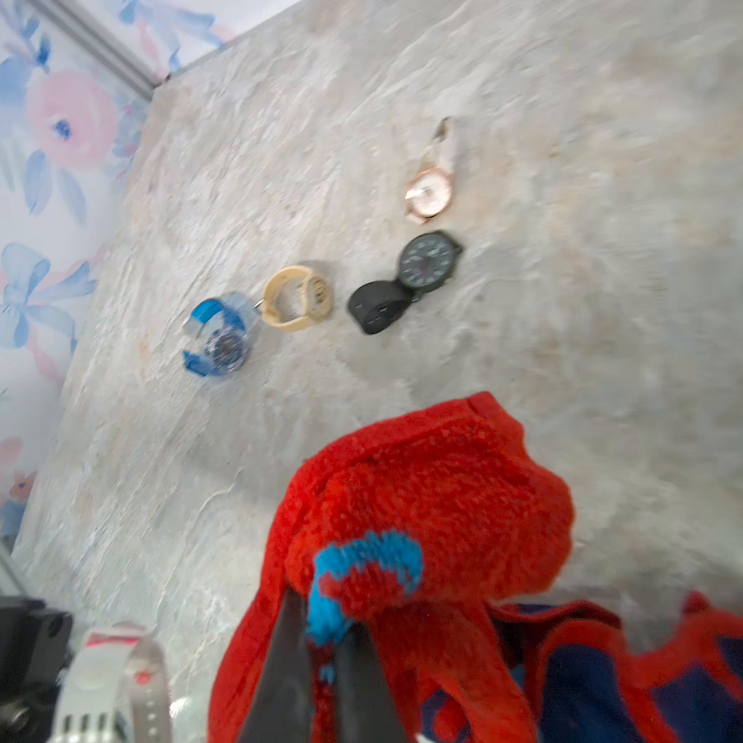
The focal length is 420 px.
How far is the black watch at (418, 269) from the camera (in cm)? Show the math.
True span ≈ 8.4 cm
Edge pixels: (358, 321), (453, 239)
Span in the image = √((453 - 358)² + (321 - 239)²) = 125 px
Distance from the camera = focal length · true span / span in the image = 420 · 8.4 / 125 = 28.2 cm
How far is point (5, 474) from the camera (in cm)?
63.3
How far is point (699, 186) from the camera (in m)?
0.213
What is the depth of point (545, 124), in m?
0.269
